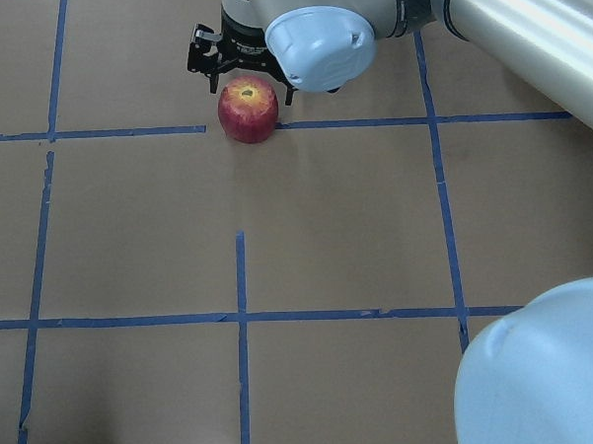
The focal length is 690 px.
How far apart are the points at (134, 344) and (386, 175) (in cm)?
36.0
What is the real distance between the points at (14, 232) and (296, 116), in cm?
37.9
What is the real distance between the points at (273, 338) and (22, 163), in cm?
38.4
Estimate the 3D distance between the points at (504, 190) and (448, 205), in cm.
7.1
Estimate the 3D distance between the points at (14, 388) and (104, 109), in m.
0.354
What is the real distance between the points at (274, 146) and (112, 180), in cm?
20.8
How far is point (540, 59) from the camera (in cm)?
42.6
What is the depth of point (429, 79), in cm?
90.0
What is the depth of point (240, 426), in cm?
73.9
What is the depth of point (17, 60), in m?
0.948
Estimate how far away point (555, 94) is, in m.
0.422
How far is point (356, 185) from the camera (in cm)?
84.2
